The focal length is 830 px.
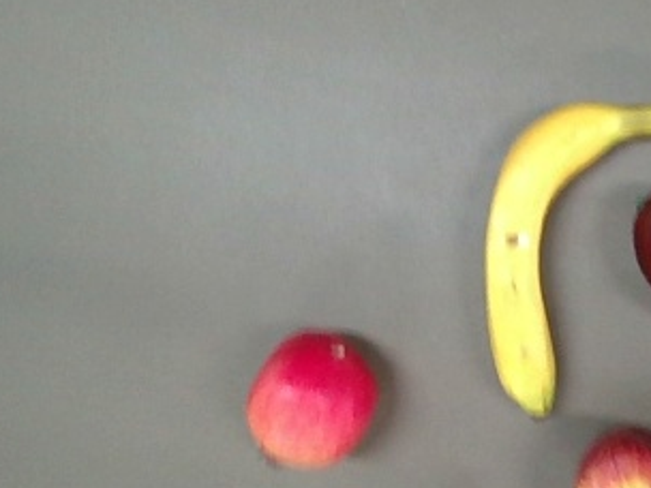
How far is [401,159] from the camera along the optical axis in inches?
20.52

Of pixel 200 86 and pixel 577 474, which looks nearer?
pixel 577 474

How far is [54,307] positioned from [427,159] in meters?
0.281

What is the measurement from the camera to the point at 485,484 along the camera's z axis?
0.510m

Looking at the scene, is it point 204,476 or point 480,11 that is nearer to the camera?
point 480,11

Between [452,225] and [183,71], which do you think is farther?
[183,71]

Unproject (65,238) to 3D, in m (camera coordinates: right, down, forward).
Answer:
(-0.174, -0.003, 0.604)

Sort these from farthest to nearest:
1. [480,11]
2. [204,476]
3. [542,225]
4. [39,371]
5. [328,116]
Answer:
[39,371], [204,476], [328,116], [480,11], [542,225]

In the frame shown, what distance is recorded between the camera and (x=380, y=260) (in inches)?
20.81

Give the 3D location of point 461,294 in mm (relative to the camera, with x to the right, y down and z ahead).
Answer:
(85, 31, 512)

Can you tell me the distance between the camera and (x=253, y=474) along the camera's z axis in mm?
564

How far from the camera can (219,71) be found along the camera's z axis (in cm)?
56.1

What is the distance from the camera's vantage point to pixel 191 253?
57.2 cm

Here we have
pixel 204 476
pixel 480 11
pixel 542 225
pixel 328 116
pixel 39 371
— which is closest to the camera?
pixel 542 225

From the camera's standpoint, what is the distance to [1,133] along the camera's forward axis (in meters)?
0.618

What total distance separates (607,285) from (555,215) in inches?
2.08

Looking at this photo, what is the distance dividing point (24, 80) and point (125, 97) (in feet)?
0.252

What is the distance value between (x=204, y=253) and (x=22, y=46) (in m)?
0.193

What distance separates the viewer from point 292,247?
0.548m

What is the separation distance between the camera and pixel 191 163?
0.570 metres

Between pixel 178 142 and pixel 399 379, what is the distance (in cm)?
21.3

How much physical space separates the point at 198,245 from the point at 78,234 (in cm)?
8.9

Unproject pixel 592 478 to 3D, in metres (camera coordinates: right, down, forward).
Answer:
(0.144, 0.127, 0.429)
